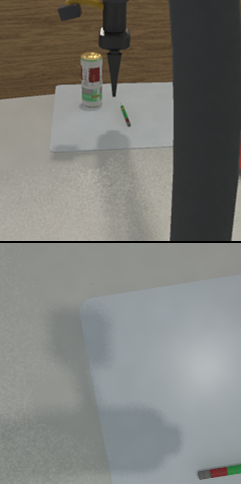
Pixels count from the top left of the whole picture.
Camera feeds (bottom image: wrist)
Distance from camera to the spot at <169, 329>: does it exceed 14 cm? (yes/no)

Yes.

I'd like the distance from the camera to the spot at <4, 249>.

26.9 cm.

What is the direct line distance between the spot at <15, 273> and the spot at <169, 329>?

14.2 cm.

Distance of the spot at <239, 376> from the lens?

24.2 cm.

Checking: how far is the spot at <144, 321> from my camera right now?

25.3 cm.

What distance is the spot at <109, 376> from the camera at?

25.8 cm.

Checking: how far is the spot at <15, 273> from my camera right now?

26.9 cm.

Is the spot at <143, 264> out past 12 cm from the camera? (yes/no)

Yes.

